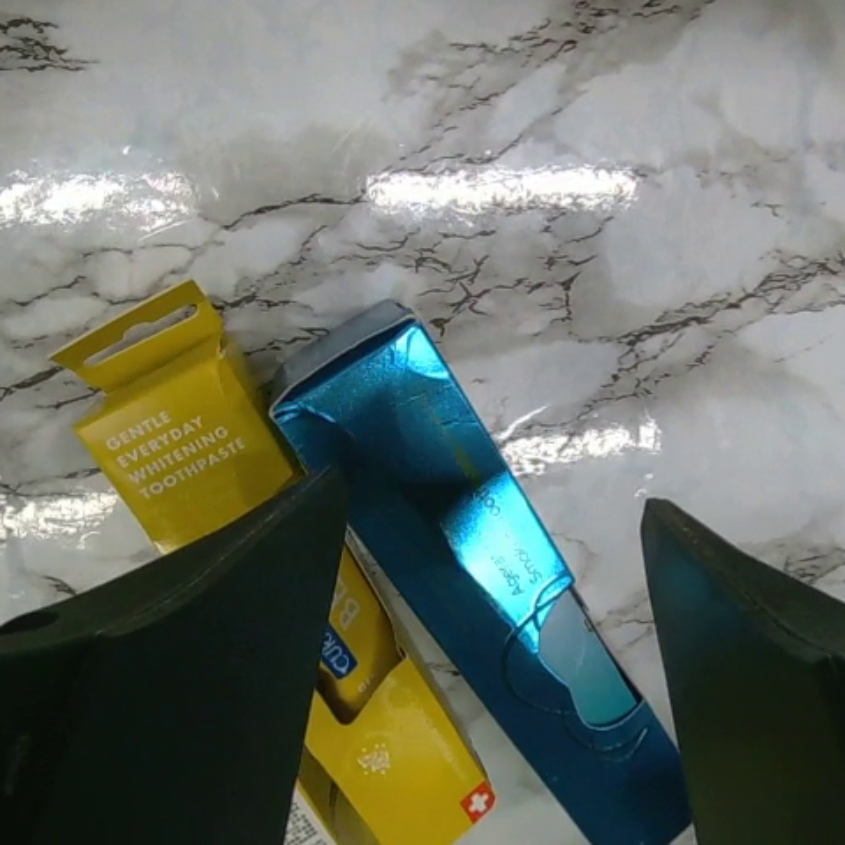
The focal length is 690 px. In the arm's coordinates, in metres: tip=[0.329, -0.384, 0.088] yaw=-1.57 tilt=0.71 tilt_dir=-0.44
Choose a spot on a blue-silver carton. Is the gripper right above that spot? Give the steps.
Blue-silver carton: at (368, 400)
Spot straight below the gripper: (461, 488)
Gap right in the picture ≈ -0.021 m
Gap up in the picture ≈ 0.024 m
Picture right, in the arm's axes = (cos(yaw), sin(yaw)) = (cos(-1.57), sin(-1.57)) = (0.001, -1.000)
Picture up, in the arm's axes = (-sin(yaw), cos(yaw)) = (1.000, 0.001)
Move = gap right × picture right + gap up × picture up = -0.021 × (0.001, -1.000) + 0.024 × (1.000, 0.001) = (0.024, 0.021) m
Goal = tip + move = (0.329, -0.384) + (0.024, 0.021) = (0.353, -0.363) m
Distance to move = √(0.024² + 0.021²) = 0.032 m
Lined up (within 0.02 m)? 0.032 ≥ 0.02, so no
